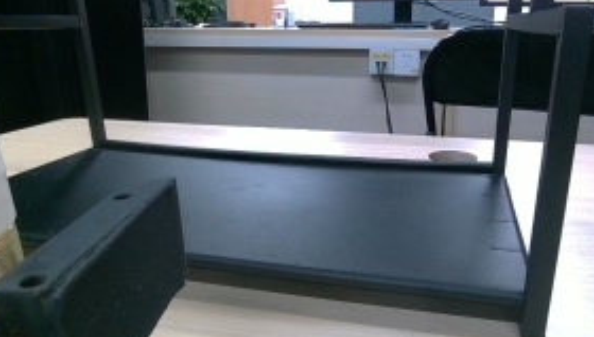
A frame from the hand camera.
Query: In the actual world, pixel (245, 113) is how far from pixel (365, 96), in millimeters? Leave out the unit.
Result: 466
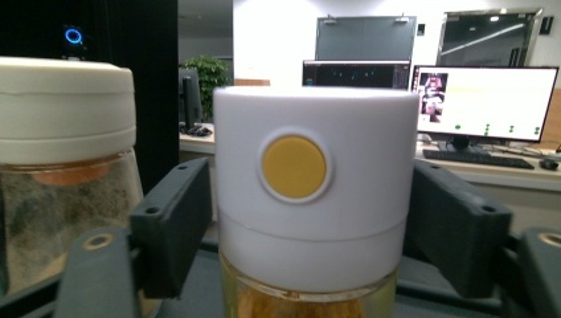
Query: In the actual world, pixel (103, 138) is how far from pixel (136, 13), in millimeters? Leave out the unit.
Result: 1454
